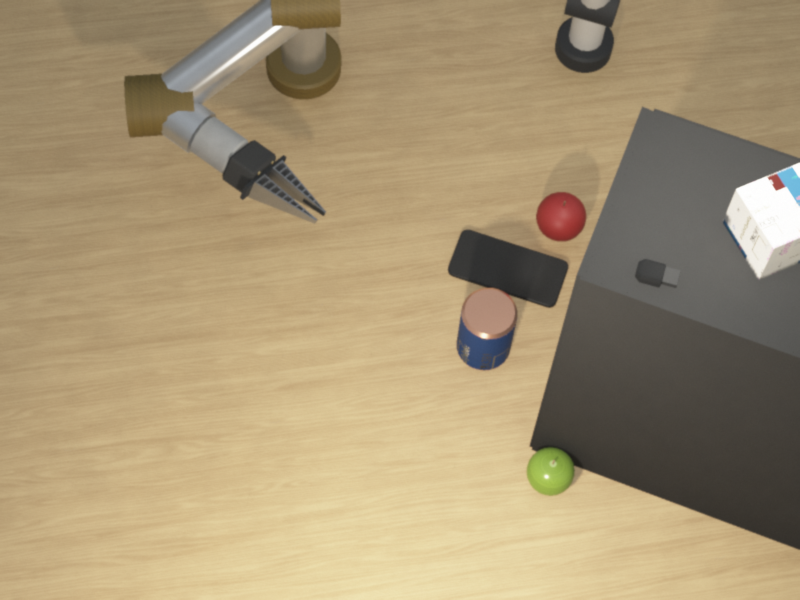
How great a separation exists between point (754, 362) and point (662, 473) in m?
0.38

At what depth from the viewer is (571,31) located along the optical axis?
254.3 centimetres

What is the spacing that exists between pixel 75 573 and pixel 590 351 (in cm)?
72.7

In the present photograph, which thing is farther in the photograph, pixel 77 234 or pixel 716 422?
pixel 77 234

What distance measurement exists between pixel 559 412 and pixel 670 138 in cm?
40.8

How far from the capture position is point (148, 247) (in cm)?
242.3

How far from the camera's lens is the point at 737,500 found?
2199 mm

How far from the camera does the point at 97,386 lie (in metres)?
2.33

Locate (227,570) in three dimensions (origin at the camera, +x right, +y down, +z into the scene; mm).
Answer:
(-220, 346, 2220)

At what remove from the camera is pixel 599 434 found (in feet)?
7.17

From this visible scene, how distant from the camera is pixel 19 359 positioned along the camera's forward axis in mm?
2340

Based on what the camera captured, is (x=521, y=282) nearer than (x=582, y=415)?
No

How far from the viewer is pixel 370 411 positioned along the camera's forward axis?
232.5cm

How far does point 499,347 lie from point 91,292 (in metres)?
0.57

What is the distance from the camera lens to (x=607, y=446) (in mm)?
2207

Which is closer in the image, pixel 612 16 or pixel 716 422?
pixel 716 422

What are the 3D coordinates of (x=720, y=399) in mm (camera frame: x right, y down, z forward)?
(365, 113, 1979)
